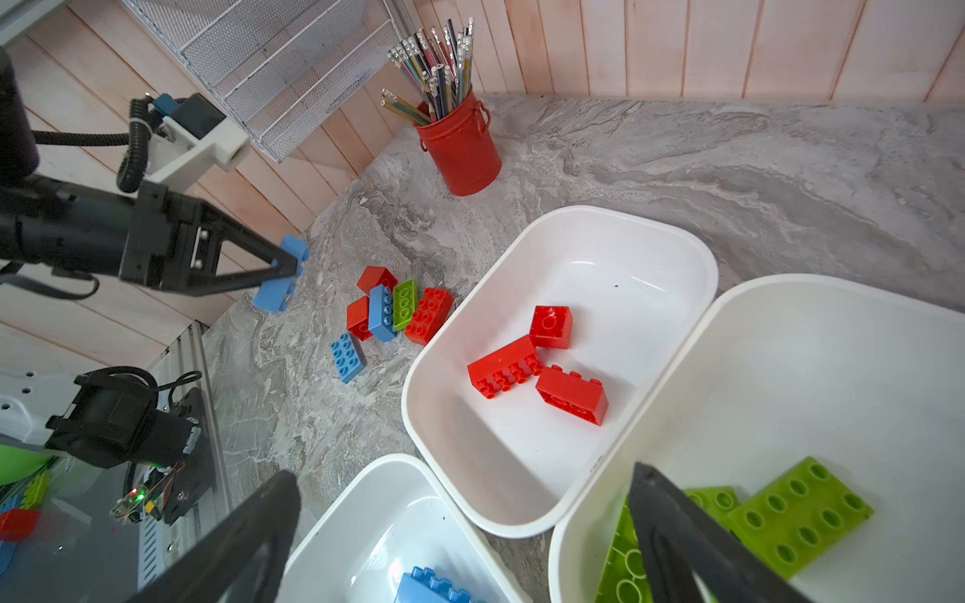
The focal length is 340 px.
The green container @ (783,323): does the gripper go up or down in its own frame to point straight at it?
Down
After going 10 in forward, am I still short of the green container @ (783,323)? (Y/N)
N
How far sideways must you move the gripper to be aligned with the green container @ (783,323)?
Right by 0.22 m
